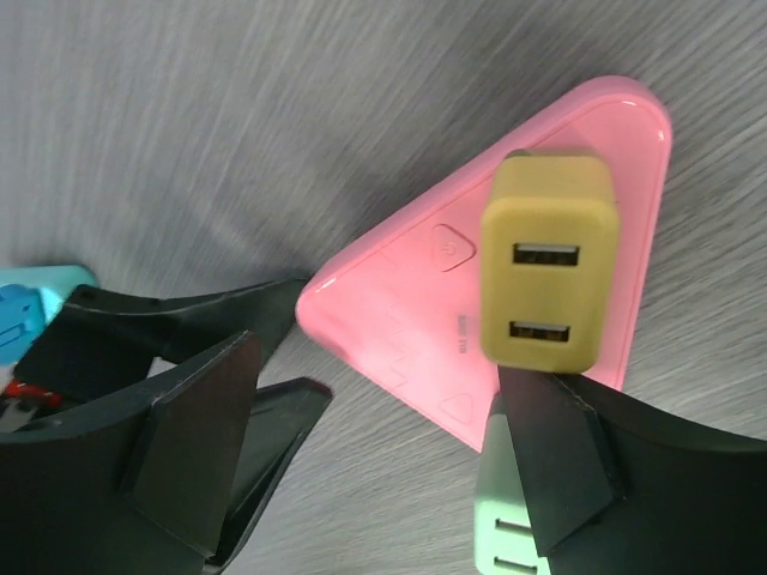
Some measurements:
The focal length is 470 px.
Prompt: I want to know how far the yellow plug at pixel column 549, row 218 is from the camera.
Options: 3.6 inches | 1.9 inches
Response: 3.6 inches

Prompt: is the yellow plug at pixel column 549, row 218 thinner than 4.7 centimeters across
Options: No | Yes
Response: Yes

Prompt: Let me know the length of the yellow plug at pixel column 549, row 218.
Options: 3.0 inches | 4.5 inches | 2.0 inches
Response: 2.0 inches

